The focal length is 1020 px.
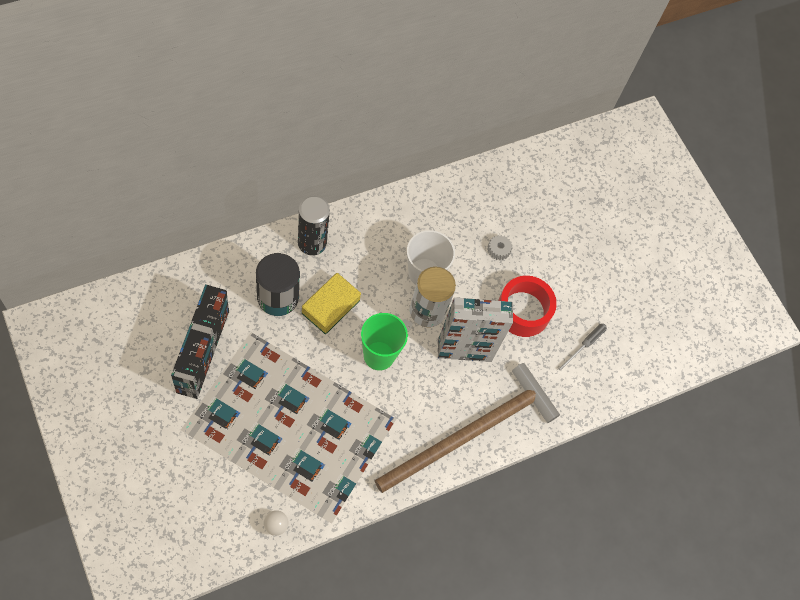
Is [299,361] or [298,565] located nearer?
[299,361]

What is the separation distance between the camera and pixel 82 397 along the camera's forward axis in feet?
5.59

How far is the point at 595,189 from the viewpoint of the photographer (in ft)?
6.49

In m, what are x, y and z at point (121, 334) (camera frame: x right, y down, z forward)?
(-0.480, 0.060, 1.757)

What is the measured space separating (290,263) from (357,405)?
26.9cm

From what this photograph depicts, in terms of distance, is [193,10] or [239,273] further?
[239,273]

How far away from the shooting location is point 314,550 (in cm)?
228.6

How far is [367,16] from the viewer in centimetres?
159.3

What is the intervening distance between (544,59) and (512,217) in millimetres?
310

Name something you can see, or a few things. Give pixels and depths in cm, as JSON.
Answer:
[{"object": "hammer", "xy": [475, 428], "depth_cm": 173.1}, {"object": "can", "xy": [277, 284], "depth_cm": 170.6}]

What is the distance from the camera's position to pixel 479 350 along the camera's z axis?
175.9 centimetres

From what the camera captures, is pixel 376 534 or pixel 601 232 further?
pixel 376 534

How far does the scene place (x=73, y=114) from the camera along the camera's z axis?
4.939 ft

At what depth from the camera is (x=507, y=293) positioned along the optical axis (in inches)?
71.44

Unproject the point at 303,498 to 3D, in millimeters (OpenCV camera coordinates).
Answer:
(-159, 327, 1677)

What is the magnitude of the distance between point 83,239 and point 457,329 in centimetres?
69.8

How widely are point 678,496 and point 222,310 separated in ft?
4.18

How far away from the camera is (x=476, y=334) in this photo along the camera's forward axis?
5.555 feet
